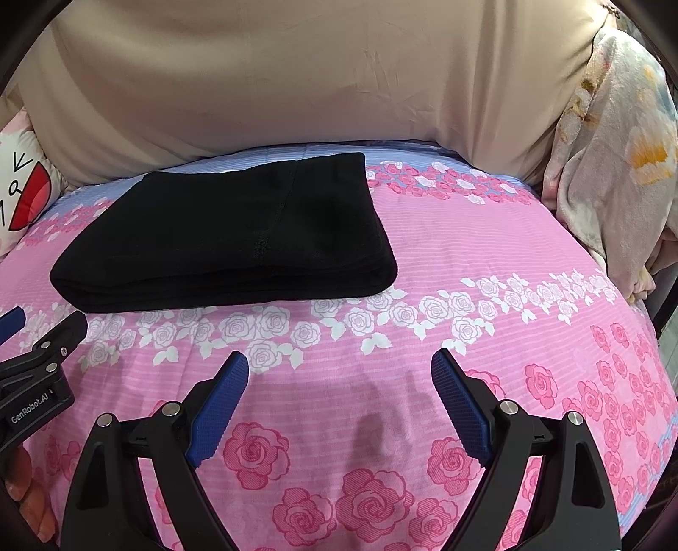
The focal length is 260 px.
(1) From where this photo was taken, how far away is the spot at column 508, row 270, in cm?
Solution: 23.3 centimeters.
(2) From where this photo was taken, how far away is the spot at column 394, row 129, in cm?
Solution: 42.9 centimeters.
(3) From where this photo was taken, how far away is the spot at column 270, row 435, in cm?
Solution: 12.1 centimeters.
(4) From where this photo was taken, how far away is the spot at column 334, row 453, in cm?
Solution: 11.6 centimeters.
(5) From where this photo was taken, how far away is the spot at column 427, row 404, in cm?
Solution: 13.9 centimeters.
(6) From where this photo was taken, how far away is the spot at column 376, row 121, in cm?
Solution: 40.3 centimeters.
